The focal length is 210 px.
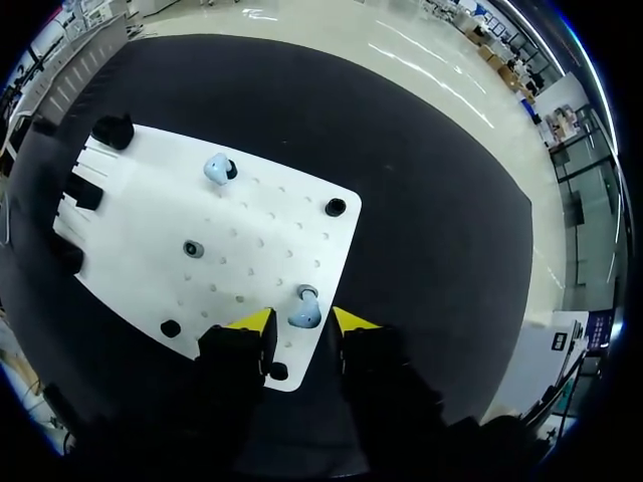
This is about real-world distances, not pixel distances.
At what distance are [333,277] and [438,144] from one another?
0.191 meters

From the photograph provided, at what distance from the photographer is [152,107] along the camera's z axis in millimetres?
142

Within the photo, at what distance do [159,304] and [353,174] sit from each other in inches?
7.09

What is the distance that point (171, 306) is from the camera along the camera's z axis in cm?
12.1

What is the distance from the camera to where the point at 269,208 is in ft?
0.474

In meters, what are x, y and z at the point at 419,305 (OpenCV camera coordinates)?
(0.094, 0.061, 0.157)

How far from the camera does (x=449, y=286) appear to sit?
0.166m

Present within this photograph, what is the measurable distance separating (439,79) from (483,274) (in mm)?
306

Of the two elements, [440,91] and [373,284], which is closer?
[373,284]

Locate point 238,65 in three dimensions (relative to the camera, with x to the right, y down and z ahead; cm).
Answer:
(-7.6, -18.2, 16.6)

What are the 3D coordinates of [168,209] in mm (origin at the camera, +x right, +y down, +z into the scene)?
(-103, -18, 131)

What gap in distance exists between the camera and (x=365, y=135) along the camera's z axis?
0.569 feet

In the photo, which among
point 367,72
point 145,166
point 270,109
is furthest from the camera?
point 367,72

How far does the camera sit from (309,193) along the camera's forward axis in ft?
0.496

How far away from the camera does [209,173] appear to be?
10.9cm

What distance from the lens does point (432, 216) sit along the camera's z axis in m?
0.173

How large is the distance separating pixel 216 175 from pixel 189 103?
0.115m

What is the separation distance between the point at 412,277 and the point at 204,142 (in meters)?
0.202

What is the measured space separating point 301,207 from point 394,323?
11.7cm

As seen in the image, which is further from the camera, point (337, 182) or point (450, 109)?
point (450, 109)

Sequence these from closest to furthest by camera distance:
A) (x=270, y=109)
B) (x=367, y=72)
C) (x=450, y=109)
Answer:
(x=270, y=109) < (x=367, y=72) < (x=450, y=109)

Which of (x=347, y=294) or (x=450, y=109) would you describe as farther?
(x=450, y=109)

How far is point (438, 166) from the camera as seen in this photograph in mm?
186
